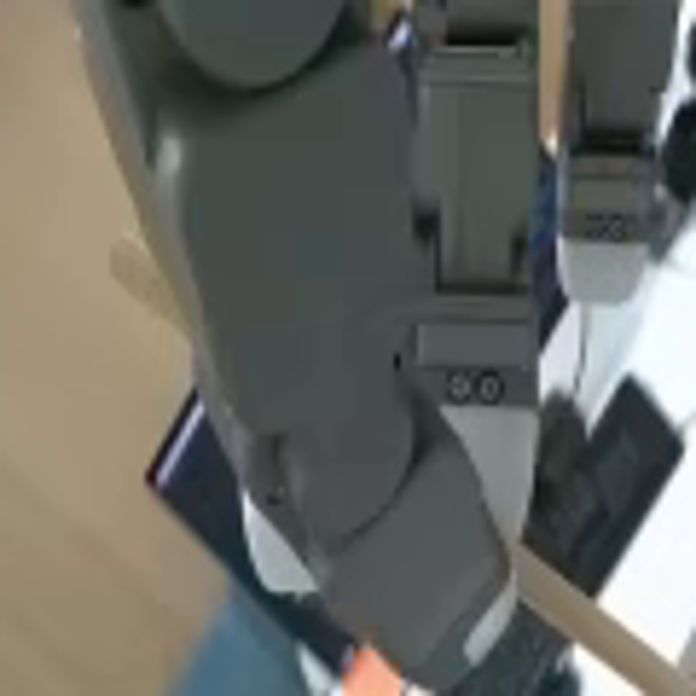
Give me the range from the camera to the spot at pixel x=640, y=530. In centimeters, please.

69.7 cm

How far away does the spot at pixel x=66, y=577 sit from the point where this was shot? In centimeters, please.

240.2 cm

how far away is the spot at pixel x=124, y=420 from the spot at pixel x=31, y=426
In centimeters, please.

24.5 cm

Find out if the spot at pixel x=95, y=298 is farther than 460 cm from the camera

no

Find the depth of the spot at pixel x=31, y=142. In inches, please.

92.1 in

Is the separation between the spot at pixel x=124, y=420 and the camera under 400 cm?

yes

